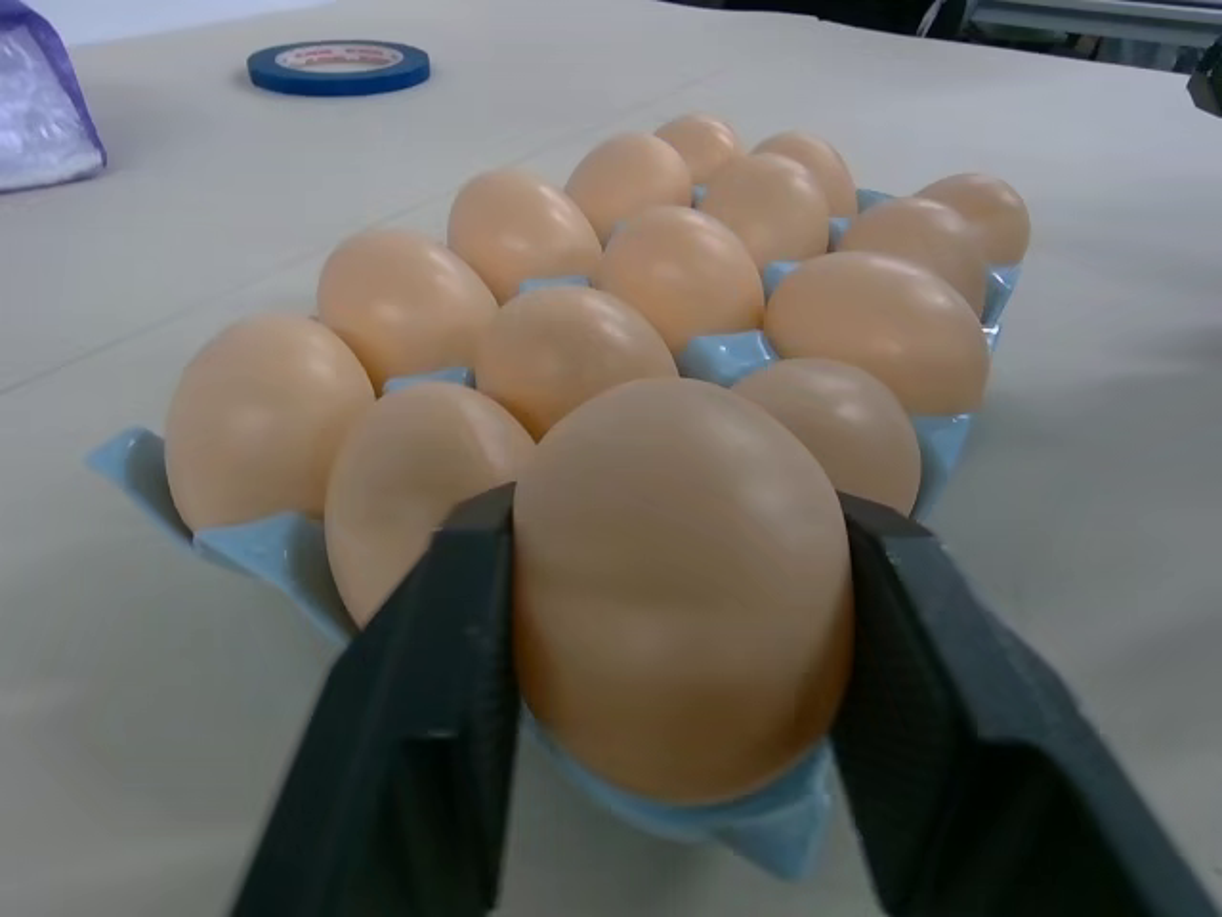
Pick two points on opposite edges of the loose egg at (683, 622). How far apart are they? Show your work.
Real span ≈ 4.6 cm
Opposite edges: (679, 380), (687, 800)
Apparent span = sqrt((687 - 679)^2 + (800 - 380)^2) = 420 px
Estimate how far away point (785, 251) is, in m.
0.21
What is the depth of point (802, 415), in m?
0.14
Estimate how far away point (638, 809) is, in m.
0.09
